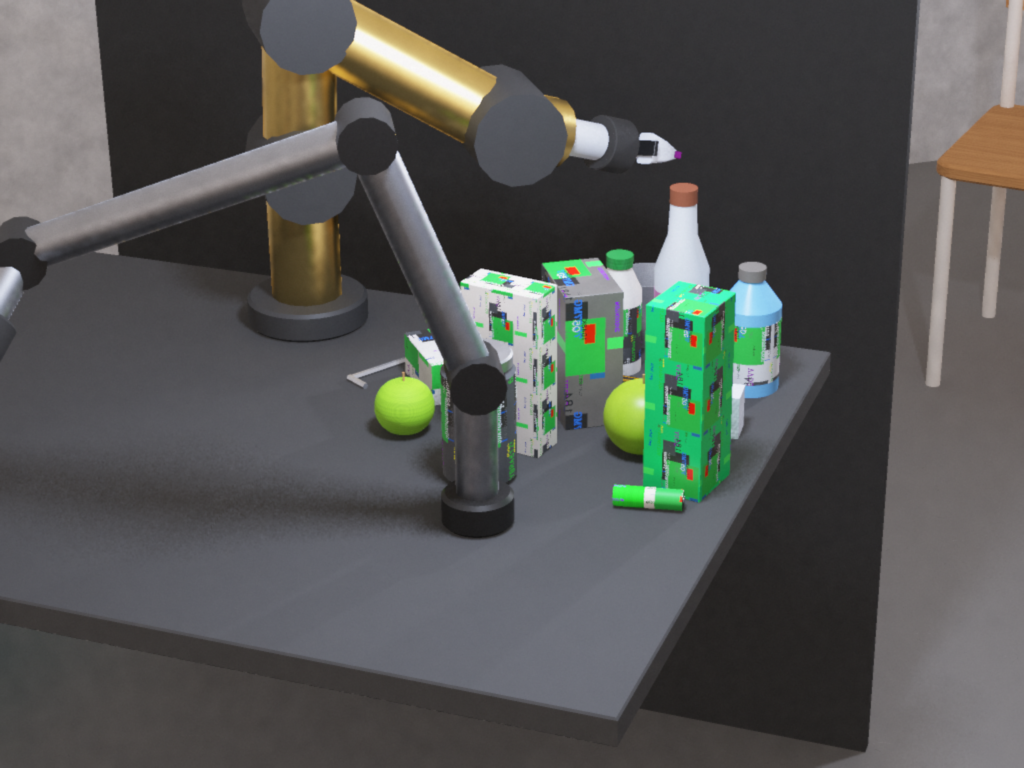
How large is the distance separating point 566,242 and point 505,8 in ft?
1.09

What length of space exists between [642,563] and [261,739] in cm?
127.3

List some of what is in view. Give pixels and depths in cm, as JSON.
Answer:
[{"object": "bottle", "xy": [756, 332], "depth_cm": 238.1}, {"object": "battery", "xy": [648, 497], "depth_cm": 217.3}]

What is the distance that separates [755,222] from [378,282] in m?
0.57

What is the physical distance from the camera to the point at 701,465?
2178 millimetres

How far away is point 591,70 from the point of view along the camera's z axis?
9.444 feet

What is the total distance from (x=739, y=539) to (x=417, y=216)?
1.22m

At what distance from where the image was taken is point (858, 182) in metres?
2.81

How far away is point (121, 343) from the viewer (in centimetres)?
256.8

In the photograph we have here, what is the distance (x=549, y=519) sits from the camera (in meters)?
2.17

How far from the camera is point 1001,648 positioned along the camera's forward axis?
11.187ft

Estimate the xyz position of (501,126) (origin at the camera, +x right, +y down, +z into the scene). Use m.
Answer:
(-0.012, -0.288, 2.444)

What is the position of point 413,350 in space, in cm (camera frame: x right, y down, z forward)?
(-11.0, -3.7, 243.9)

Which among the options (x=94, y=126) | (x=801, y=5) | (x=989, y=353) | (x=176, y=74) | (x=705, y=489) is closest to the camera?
(x=705, y=489)

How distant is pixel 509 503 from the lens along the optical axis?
213.4 centimetres

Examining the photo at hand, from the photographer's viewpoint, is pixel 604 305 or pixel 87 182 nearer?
pixel 604 305

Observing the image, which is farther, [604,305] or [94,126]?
[94,126]

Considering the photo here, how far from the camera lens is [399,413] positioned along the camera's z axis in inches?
90.75
